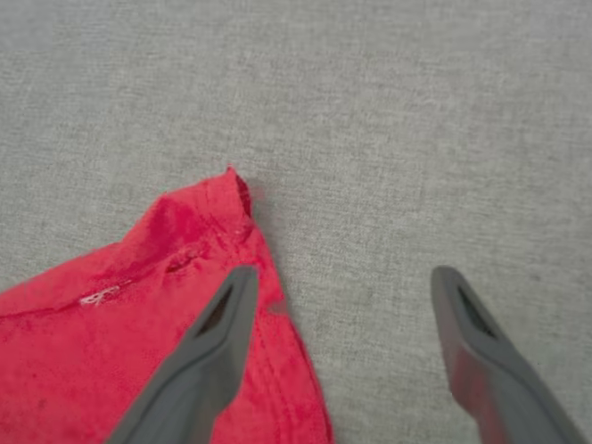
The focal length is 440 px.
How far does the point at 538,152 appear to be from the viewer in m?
0.17

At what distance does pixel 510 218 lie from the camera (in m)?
0.16

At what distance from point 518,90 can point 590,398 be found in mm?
124

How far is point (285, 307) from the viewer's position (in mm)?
170

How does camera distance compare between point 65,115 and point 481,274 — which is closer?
point 481,274

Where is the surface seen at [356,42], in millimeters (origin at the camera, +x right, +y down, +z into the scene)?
(28, -84, 208)

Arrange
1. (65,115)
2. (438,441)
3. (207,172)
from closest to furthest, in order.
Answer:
(438,441)
(207,172)
(65,115)

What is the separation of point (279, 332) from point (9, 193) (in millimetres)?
157

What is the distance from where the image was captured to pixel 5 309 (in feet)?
0.66

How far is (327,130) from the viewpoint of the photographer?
0.635 feet

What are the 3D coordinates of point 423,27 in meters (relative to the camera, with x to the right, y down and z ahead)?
(0.059, -0.090, 0.203)

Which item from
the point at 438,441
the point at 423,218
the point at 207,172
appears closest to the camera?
the point at 438,441

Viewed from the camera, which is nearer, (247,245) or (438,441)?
(438,441)

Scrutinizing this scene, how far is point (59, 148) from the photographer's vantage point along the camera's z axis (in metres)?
0.23

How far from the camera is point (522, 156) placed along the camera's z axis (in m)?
0.17

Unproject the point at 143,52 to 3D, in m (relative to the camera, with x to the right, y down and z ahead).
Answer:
(-0.078, -0.088, 0.239)

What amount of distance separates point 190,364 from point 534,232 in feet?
0.45

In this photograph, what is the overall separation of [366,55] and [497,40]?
5.8cm

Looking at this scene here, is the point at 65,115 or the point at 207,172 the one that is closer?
the point at 207,172

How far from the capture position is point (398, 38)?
0.668 ft

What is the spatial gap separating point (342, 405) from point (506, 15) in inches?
7.25

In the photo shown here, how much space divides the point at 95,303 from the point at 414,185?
14.2cm

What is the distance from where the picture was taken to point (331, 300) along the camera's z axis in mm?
167
